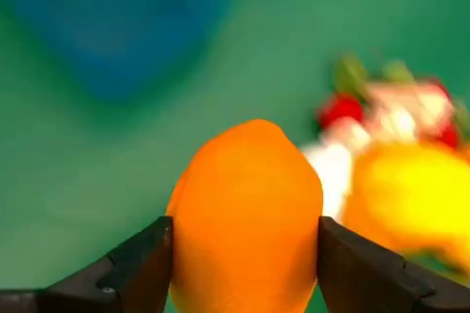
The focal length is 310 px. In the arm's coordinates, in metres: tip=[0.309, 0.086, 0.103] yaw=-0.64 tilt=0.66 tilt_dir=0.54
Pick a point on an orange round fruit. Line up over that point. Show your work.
Orange round fruit: at (244, 230)
Going straight down, the gripper lands at: (234, 231)
Offset right in the image: about -0.005 m (measured parallel to the ground, though from here the point appears right of the landing spot)
Offset up in the image: about -0.001 m
Image right, in the arm's axes = (cos(yaw), sin(yaw)) = (cos(-0.64), sin(-0.64)) = (0.802, -0.597)
Image up, in the arm's axes = (-sin(yaw), cos(yaw)) = (0.597, 0.802)
Move = offset right * image right + offset up * image up = -0.005 * (0.802, -0.597) + (-0.001) * (0.597, 0.802) = (-0.005, 0.002) m
New position = tip + move = (0.309, 0.086) + (-0.005, 0.002) = (0.304, 0.088) m
Distance to move = sqrt((-0.005)^2 + 0.002^2) = 0.005 m
Lined up already (within 0.02 m)? 0.005 < 0.02, so yes
